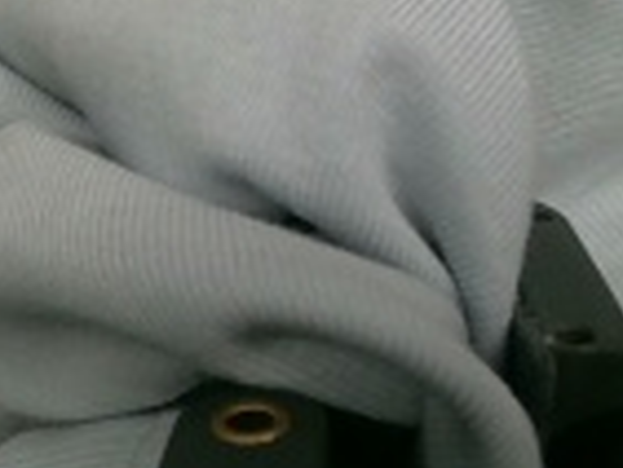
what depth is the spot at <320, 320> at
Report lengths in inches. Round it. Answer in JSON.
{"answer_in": 3}
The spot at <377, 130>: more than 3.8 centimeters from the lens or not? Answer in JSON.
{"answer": true}
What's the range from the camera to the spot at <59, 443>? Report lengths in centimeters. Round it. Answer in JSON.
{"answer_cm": 10}
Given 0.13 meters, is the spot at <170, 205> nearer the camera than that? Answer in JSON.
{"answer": true}
